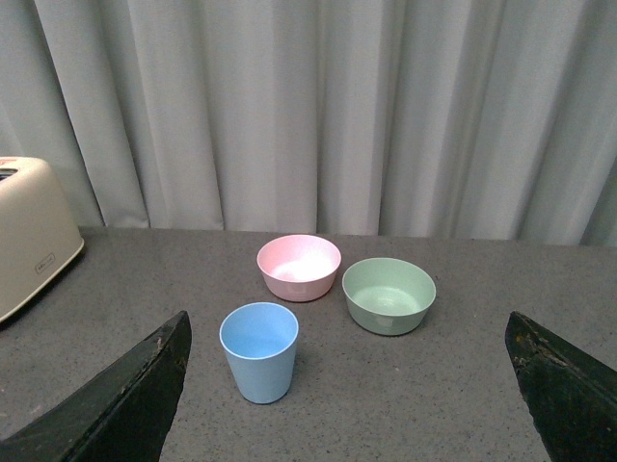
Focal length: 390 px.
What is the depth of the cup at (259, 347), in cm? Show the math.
Physical size ~ 10.2 cm
Edges: (259, 302), (259, 403)
Size in the image = 403 - 302 = 101 px
Depth = focal length * physical size / size in the image = 390 * 10.2 / 101 = 39.4 cm
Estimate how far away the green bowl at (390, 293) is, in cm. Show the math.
Physical size ~ 11.4 cm
Edges: (346, 296), (435, 296)
Size in the image = 435 - 346 = 89 px
Depth = focal length * physical size / size in the image = 390 * 11.4 / 89 = 50.0 cm
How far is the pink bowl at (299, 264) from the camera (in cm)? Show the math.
Physical size ~ 11.3 cm
Edges: (259, 268), (337, 268)
Size in the image = 337 - 259 = 78 px
Depth = focal length * physical size / size in the image = 390 * 11.3 / 78 = 56.5 cm
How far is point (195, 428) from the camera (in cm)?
37.3
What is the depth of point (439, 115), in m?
0.599
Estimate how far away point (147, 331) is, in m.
0.489
